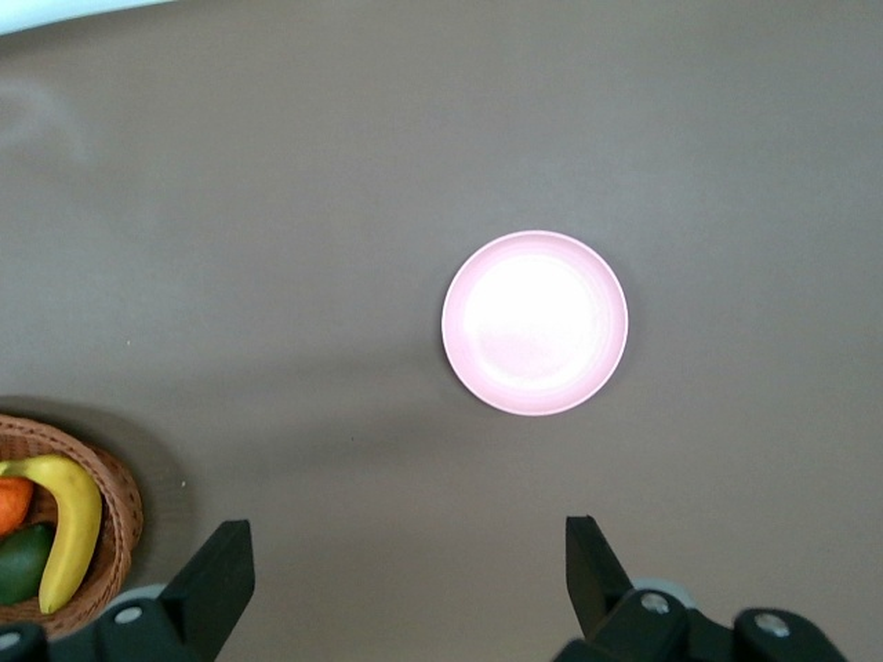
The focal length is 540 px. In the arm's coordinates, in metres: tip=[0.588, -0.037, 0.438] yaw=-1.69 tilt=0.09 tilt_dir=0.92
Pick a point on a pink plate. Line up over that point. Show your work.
Pink plate: at (534, 317)
Going straight down, the gripper lands at: (462, 361)
Error right in the image ≈ 0.079 m
Error up in the image ≈ 0.047 m
Image right, in the arm's axes = (cos(yaw), sin(yaw)) = (cos(-1.69), sin(-1.69)) = (-0.119, -0.993)
Image up, in the arm's axes = (-sin(yaw), cos(yaw)) = (0.993, -0.119)
Move = error right × image right + error up × image up = 0.079 × (-0.119, -0.993) + 0.047 × (0.993, -0.119) = (0.037, -0.084) m
New position = tip + move = (0.588, -0.037) + (0.037, -0.084) = (0.625, -0.121) m
Length of the move = √(0.037² + (-0.084)²) = 0.092 m
Lined up before the move (within 0.02 m)? 0.092 ≥ 0.02, so no
